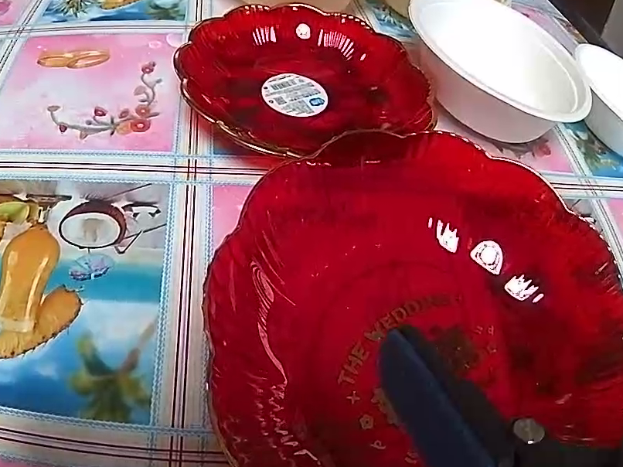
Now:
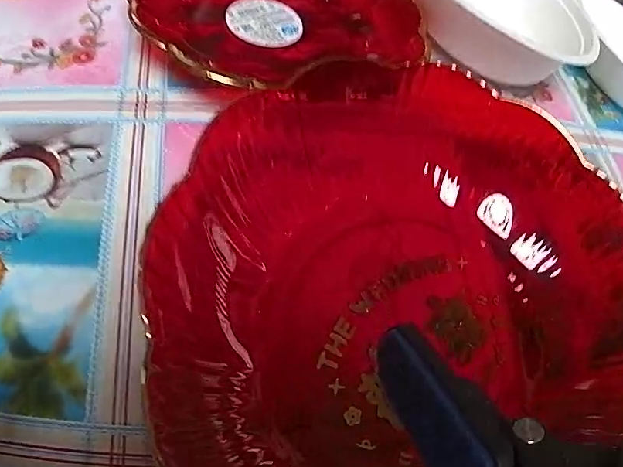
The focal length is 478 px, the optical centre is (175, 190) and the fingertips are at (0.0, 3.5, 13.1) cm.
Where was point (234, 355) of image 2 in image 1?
[275, 371]
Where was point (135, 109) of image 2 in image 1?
[187, 172]
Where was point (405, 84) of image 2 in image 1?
[412, 151]
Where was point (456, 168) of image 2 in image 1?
[457, 220]
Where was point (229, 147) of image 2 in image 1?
[269, 206]
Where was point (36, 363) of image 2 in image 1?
[109, 378]
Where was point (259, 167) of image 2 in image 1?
[292, 222]
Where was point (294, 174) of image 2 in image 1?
[320, 227]
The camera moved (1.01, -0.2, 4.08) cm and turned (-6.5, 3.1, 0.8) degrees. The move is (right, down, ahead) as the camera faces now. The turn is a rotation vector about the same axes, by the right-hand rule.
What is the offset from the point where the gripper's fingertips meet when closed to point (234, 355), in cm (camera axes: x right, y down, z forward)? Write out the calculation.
In image 1: (275, 371)
Lens distortion: too large to triangulate
Depth ≈ 13.6 cm
Right of the camera ≈ 1.8 cm
Down from the camera ≈ 4.9 cm
From the fingertips = (right, down, depth) − fingertips = (1.8, 4.9, 13.6) − (0.0, 3.5, 13.1) = (1.8, 1.4, 0.5) cm
Between the fingers? maybe
